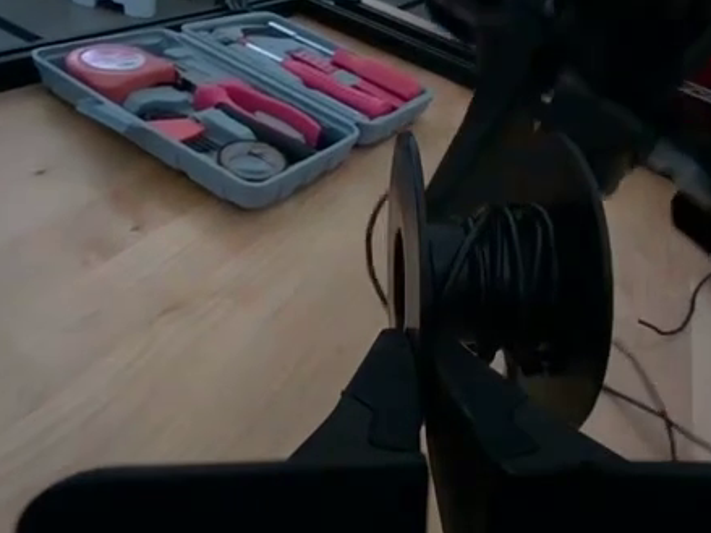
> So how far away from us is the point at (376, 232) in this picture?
Approximately 34.4 cm.
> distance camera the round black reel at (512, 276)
Approximately 11.9 cm.
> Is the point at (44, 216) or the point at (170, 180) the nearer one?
The point at (44, 216).
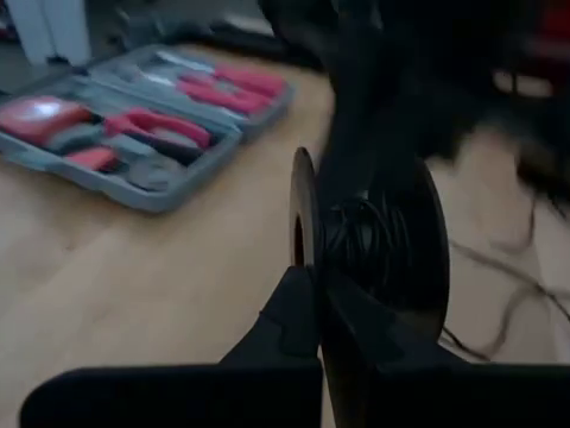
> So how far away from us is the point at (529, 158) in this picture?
Approximately 15.9 cm.
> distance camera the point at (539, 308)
Approximately 26.0 cm.
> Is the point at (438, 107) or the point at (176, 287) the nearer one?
The point at (438, 107).
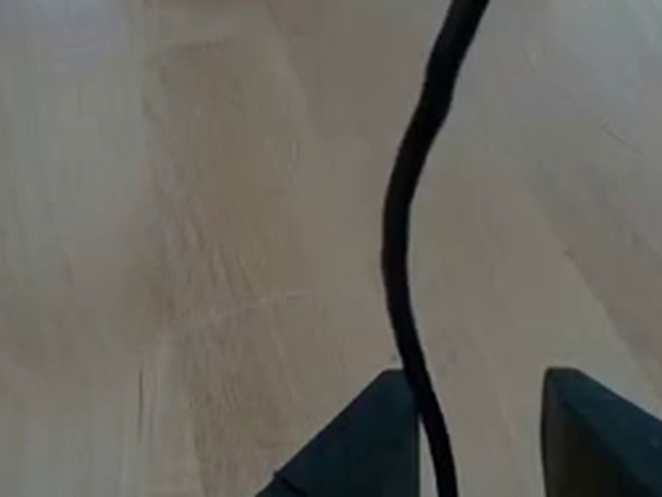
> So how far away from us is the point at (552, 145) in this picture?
Approximately 21.6 cm.
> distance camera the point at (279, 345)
Approximately 17.5 cm.
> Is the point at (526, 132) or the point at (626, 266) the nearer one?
The point at (626, 266).
